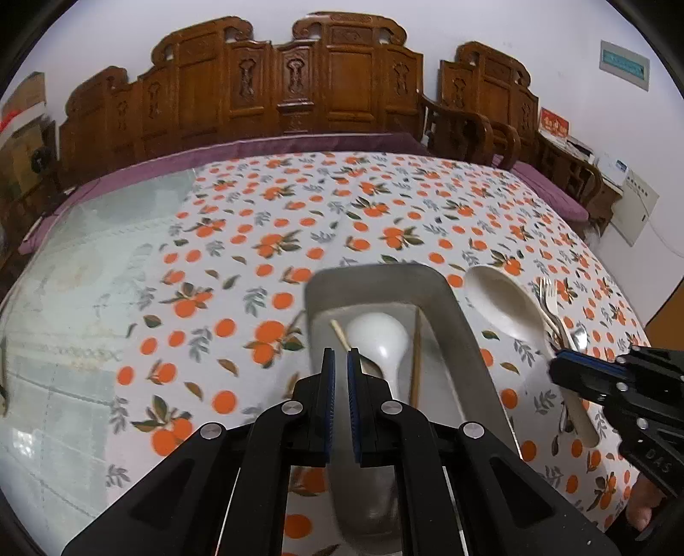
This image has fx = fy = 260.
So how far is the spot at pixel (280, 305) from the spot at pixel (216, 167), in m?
approx. 0.435 metres

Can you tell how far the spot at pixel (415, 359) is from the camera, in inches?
approx. 8.7 inches

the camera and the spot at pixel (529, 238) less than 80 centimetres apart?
yes

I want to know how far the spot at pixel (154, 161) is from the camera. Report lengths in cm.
approx. 88.6 centimetres

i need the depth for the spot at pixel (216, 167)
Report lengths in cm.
approx. 49.3 centimetres

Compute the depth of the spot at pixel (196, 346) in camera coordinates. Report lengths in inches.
approx. 8.6 inches

